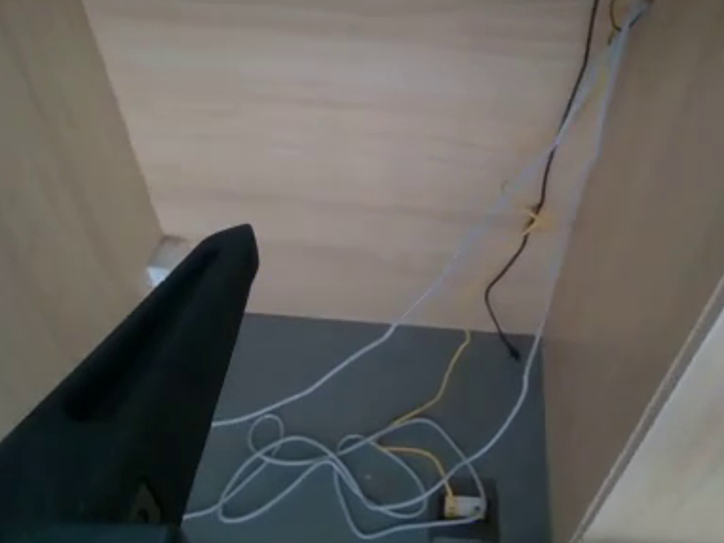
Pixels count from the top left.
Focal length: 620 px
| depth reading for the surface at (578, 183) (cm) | 103.0 |
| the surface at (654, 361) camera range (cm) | 65.8 |
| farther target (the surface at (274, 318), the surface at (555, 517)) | surface at (274, 318) |
